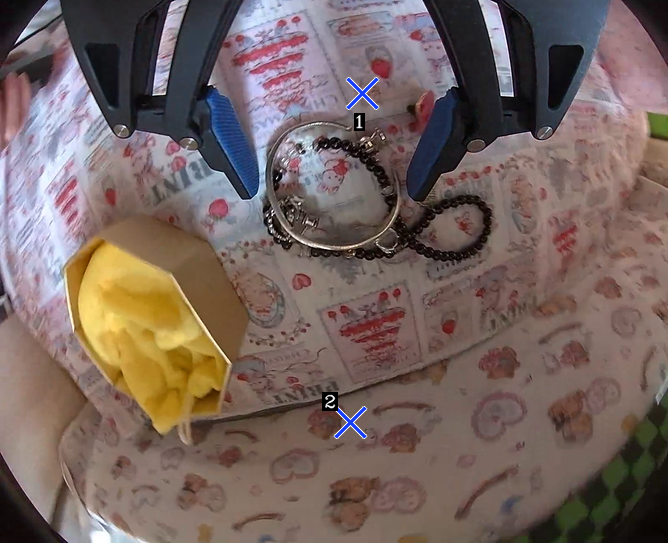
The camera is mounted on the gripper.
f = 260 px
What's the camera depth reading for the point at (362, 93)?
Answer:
~4.2 inches
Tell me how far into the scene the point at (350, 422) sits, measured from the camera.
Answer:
~6.0 inches
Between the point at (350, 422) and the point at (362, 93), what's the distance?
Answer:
~7.8 inches
